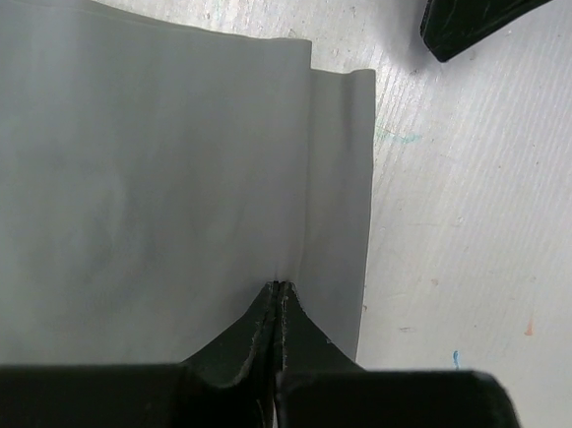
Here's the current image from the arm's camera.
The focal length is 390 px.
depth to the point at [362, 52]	14.1 cm
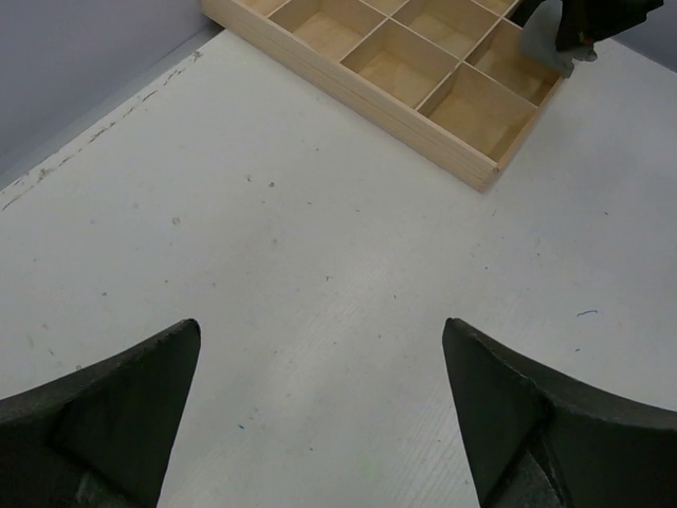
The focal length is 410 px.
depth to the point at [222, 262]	41.5 cm
